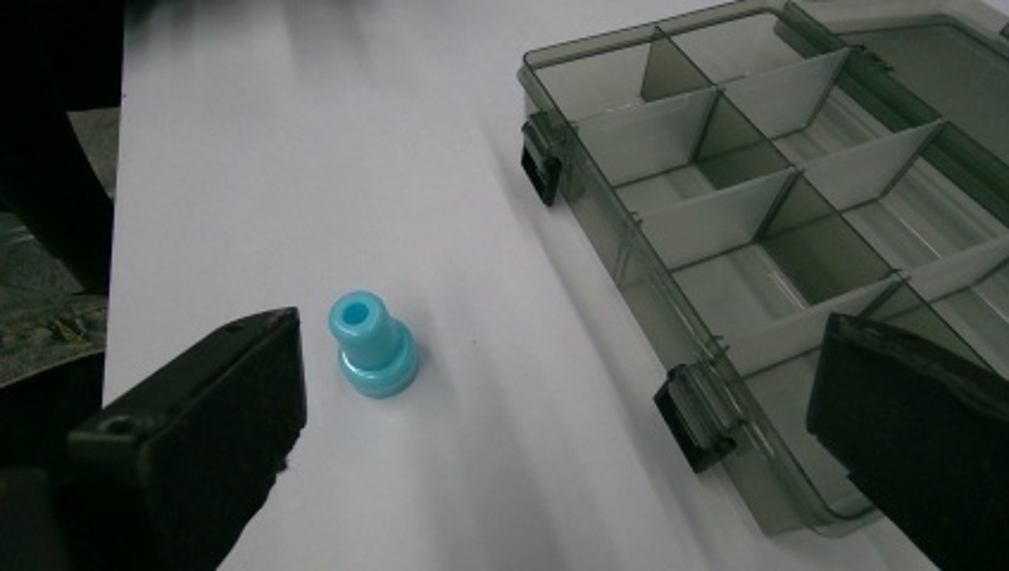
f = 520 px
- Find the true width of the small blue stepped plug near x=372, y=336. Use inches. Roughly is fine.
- 1 in
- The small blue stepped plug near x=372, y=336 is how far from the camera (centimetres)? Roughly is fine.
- 16 cm
